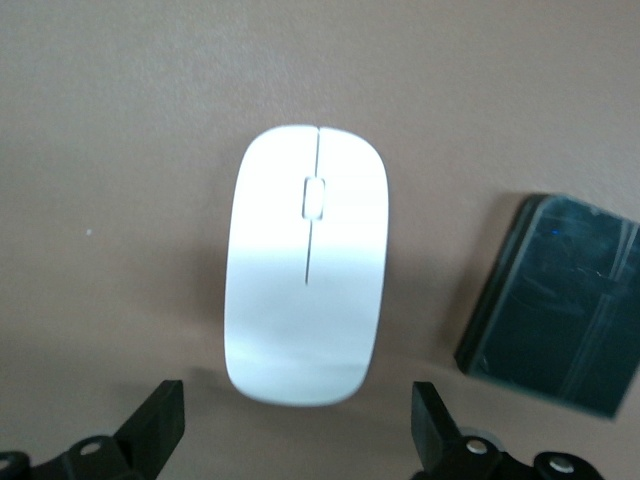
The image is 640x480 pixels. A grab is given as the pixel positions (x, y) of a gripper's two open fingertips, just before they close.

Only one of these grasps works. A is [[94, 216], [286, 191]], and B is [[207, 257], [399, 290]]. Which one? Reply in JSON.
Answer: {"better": "B", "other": "finger_hits_object"}

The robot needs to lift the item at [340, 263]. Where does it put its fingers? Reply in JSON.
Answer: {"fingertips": [[207, 260], [401, 268]]}

